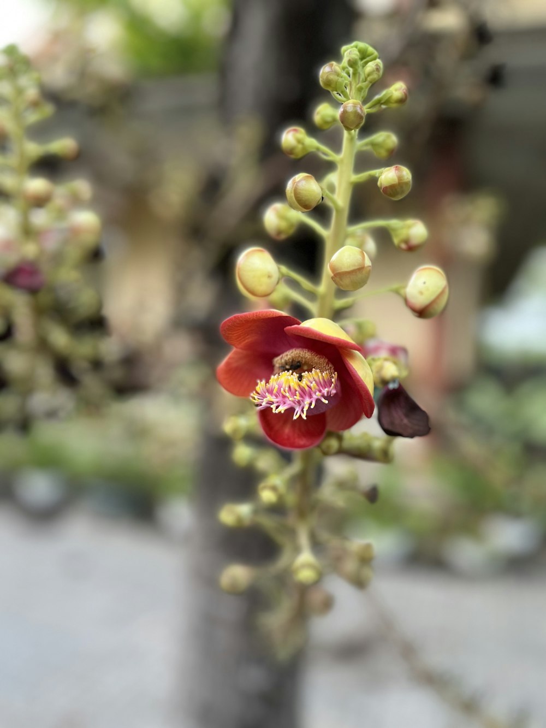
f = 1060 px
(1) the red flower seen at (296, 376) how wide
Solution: 7.1 cm.
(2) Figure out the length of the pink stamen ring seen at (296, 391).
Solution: 3.6 cm.
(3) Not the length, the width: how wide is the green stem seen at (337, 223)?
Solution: 0.5 cm.
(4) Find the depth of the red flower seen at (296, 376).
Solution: 44.4 cm.
